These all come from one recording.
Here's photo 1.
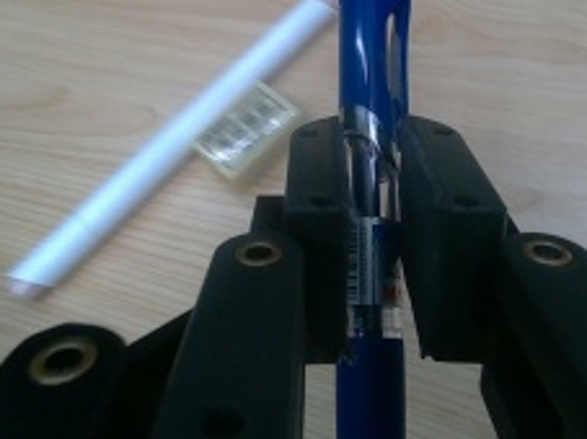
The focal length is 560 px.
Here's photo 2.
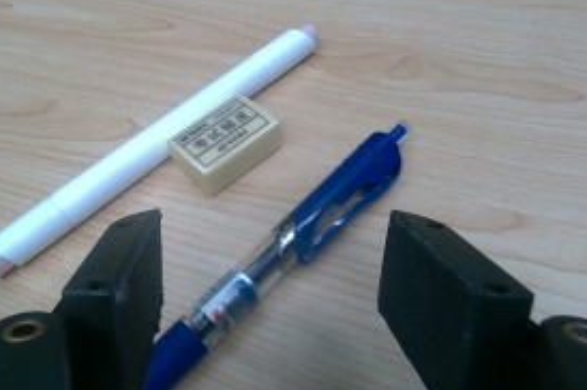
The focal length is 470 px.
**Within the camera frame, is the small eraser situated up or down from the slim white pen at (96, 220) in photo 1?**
Up.

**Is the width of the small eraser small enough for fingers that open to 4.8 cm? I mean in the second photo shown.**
Yes.

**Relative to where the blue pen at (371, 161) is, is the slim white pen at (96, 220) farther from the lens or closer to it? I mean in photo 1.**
Farther.

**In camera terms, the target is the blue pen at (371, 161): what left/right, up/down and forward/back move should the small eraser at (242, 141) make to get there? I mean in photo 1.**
Right by 3.4 cm, down by 0.4 cm, back by 7.9 cm.

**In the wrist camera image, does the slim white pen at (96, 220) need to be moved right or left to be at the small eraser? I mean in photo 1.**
Right.

